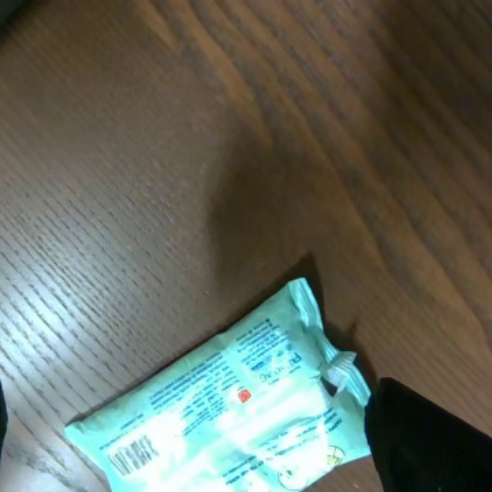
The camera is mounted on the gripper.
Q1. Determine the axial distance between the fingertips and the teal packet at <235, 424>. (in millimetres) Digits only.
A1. 70

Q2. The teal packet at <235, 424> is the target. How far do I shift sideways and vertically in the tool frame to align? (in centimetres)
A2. 2.4 to the right, 8.4 down

